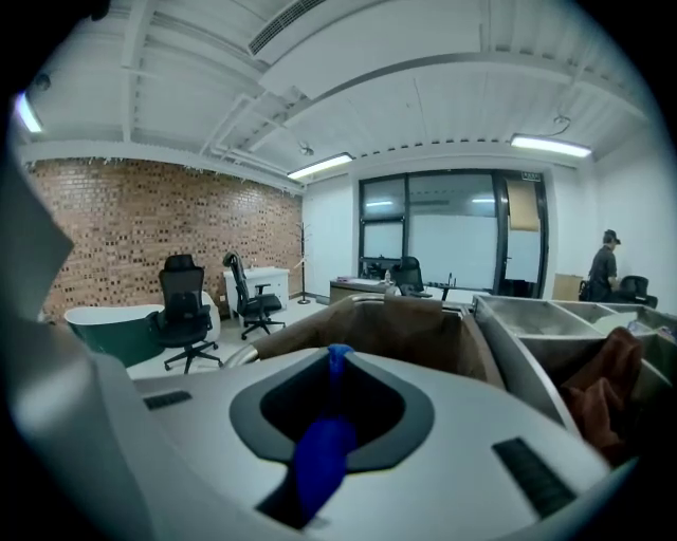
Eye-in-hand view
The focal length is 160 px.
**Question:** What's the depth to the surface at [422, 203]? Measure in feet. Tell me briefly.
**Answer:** Its depth is about 8.6 feet.

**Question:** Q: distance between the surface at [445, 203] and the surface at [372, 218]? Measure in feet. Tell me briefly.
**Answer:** Estimated: 4.6 feet.

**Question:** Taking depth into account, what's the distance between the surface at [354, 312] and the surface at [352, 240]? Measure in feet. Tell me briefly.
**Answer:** Just about 9.1 feet.

